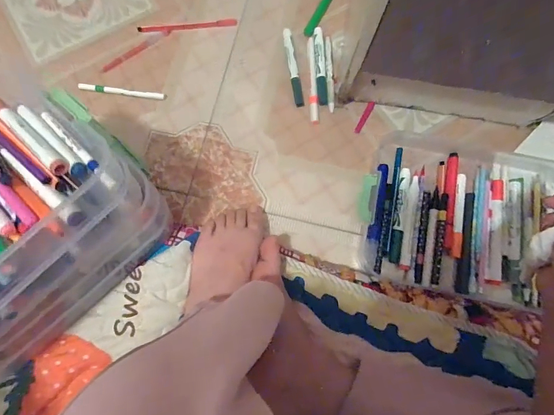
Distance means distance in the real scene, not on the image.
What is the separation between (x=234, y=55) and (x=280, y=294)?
40.7 cm

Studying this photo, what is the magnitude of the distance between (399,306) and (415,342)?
0.05m

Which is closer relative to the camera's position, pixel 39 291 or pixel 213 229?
pixel 39 291

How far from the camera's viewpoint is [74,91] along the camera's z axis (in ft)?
1.85

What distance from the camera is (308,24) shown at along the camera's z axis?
1.940 feet

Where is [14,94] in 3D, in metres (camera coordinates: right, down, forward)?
(-0.428, -0.184, 0.564)

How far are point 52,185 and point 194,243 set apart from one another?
19.0 centimetres

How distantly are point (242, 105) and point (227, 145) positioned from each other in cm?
7.2

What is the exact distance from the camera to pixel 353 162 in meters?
0.54

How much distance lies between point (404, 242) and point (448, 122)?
222 millimetres

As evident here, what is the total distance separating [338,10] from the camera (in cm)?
59.7

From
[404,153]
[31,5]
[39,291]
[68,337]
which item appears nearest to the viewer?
[39,291]

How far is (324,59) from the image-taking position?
1.872 feet

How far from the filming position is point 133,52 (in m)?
0.58

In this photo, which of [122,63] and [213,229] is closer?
[213,229]

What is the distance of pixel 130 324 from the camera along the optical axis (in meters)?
0.44

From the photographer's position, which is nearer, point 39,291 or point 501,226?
point 39,291

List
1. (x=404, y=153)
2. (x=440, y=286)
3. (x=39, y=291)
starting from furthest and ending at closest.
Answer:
1. (x=404, y=153)
2. (x=440, y=286)
3. (x=39, y=291)

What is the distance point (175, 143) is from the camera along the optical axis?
54.9cm

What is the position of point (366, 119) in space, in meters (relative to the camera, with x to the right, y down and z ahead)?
(0.143, -0.140, 0.559)

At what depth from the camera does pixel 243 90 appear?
564 millimetres

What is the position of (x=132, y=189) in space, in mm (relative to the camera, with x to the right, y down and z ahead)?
(-144, -18, 351)

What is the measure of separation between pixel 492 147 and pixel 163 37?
0.57 m
